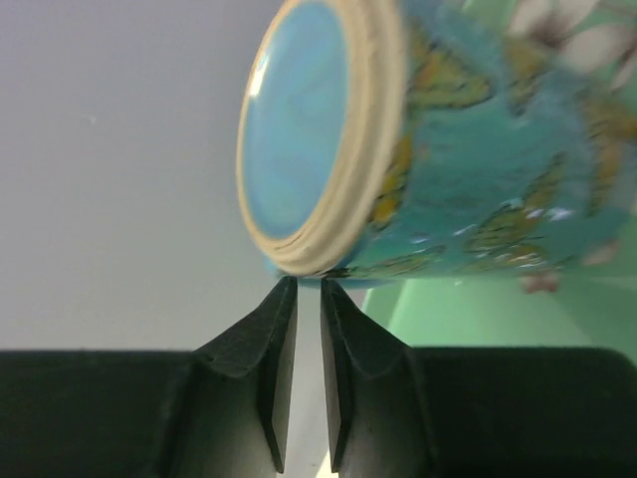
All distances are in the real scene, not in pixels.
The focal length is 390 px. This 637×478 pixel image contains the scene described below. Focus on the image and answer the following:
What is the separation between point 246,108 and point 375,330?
8.9 cm

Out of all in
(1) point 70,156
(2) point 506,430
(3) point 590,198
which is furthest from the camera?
(1) point 70,156

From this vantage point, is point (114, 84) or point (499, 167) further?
point (114, 84)

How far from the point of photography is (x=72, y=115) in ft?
0.44

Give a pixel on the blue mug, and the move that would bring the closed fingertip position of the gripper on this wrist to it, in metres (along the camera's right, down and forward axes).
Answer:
[438, 179], offset (0.031, -0.032, -0.058)

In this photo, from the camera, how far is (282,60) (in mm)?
116

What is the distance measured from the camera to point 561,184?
0.11 meters

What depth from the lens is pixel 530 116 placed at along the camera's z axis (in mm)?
100

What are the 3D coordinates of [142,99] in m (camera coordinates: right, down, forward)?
(-0.064, -0.051, 0.143)

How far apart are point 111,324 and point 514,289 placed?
183mm

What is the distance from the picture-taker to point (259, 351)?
7.9cm

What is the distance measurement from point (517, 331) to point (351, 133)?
0.13 metres

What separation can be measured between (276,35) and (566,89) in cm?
8.8

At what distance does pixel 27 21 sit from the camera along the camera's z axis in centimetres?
11.8

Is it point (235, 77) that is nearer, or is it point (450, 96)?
point (450, 96)

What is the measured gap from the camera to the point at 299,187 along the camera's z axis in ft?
0.35

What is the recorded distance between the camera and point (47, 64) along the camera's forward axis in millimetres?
125

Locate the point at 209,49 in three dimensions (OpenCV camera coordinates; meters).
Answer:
(-0.040, -0.070, 0.145)
